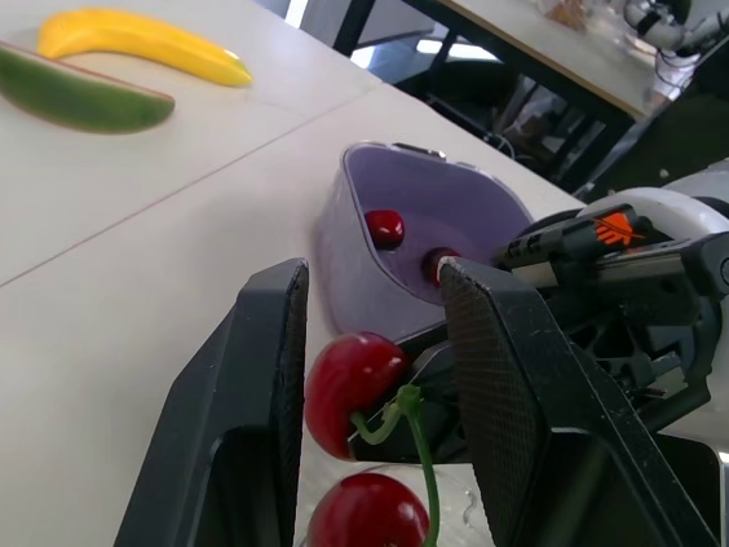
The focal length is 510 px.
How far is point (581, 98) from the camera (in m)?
1.073
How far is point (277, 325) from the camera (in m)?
0.070
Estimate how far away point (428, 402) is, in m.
0.109
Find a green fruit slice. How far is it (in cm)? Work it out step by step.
Position in the image: (75, 97)
Endpoints: (61, 123), (79, 67)
Span in the image = √((79 − 61)² + (123 − 67)²) = 59 px
True span ≈ 4.3 cm
Depth = focal length × true span ÷ span in the image = 510 × 4.3 ÷ 59 = 37.2 cm
